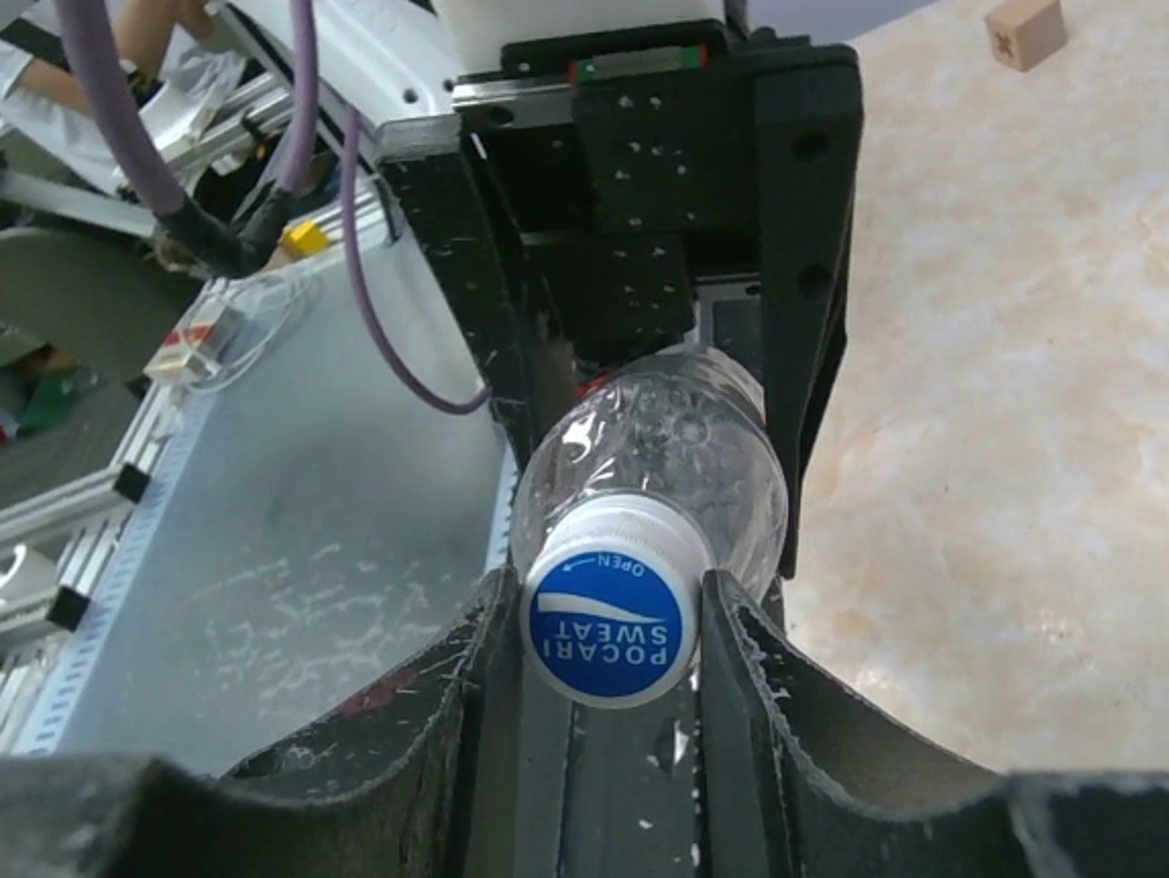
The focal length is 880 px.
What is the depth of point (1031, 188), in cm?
46.6
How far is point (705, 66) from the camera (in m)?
0.179
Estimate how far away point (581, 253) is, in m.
0.233
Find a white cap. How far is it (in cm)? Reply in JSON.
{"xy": [626, 557], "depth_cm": 13.5}
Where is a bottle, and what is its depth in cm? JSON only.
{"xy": [650, 494], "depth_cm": 15.9}
